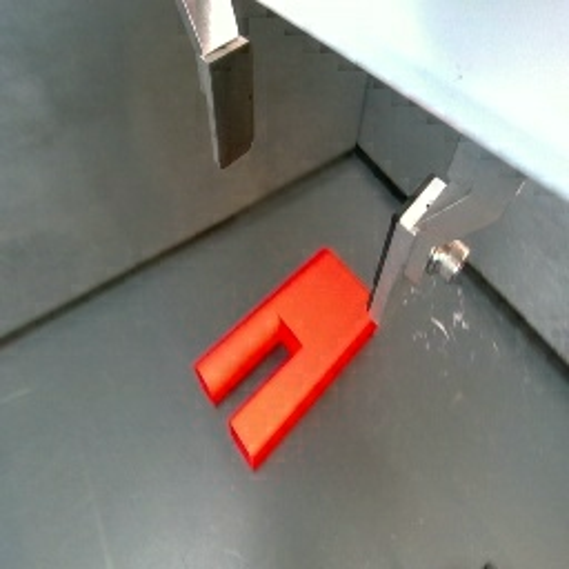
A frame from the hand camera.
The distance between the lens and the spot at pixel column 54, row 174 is 8 in.
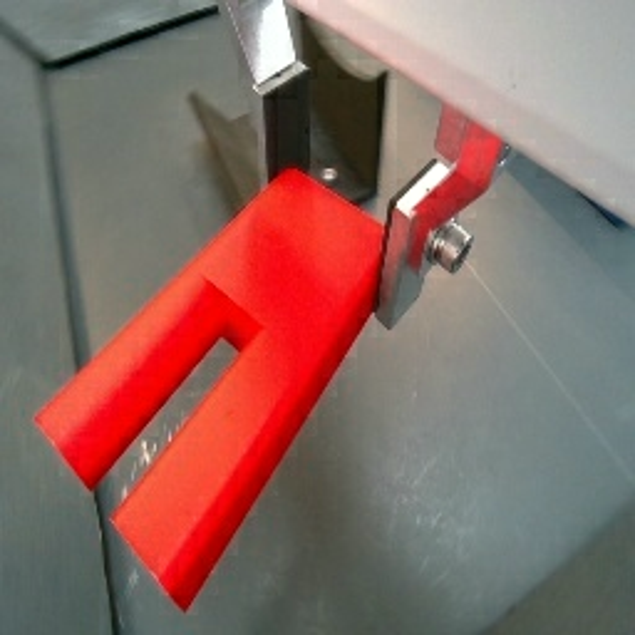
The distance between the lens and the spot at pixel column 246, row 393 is 4 in.
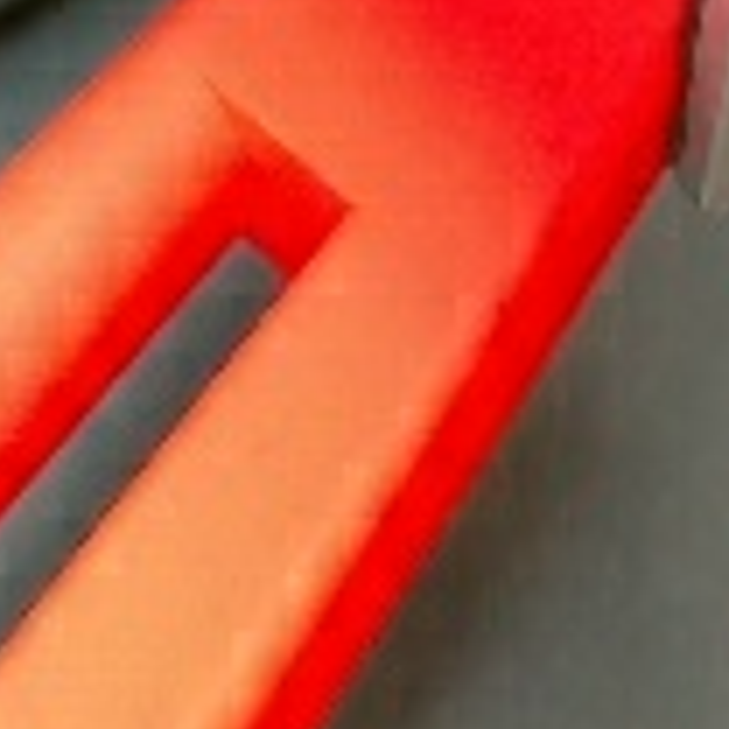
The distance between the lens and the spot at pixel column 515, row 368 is 5 in.
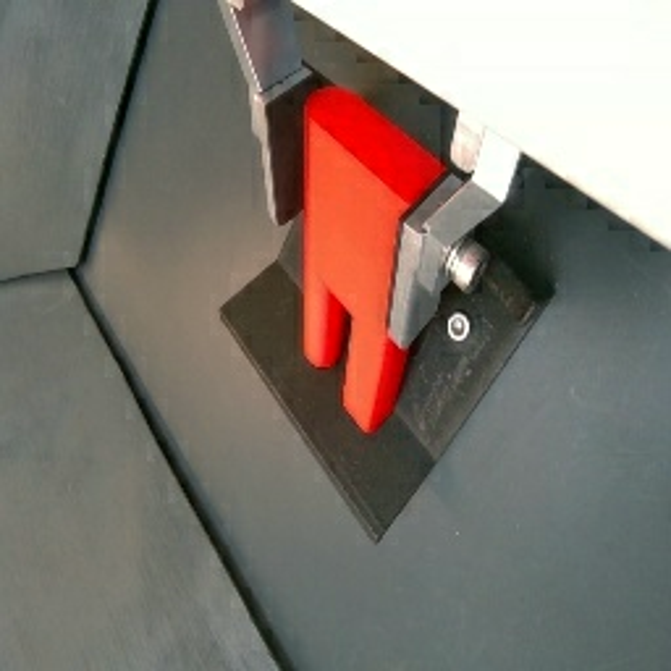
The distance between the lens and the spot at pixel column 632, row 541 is 6 in.
